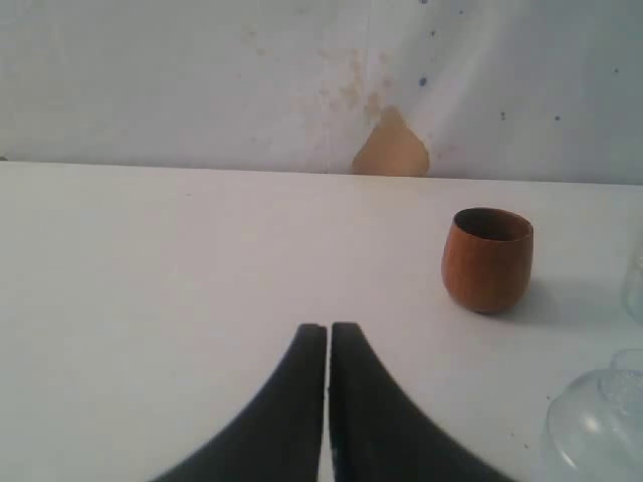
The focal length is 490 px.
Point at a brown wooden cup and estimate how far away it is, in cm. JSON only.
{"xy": [487, 256], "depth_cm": 40.9}
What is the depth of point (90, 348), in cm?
40.1
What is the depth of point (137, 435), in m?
0.328
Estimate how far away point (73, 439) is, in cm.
32.5
